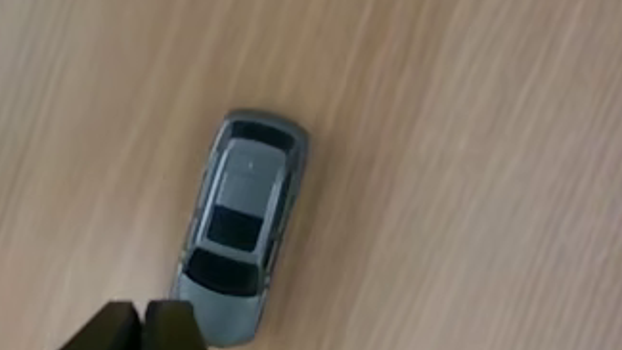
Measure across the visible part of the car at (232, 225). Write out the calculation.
Real size ≈ 2.5 cm
Endpoints: (195, 215), (281, 240)
Apparent size = √((281 - 195)² + (240 - 215)²) = 90 px
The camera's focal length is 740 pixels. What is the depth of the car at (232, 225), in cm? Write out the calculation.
Depth = focal length · real size / apparent size = 740 · 2.5 / 90 = 20.6 cm
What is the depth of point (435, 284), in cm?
22.3
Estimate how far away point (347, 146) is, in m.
0.221
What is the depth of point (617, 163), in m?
0.219
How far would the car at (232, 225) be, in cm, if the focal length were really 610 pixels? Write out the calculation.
Depth = focal length · real size / apparent size = 610 · 2.5 / 90 = 16.9 cm
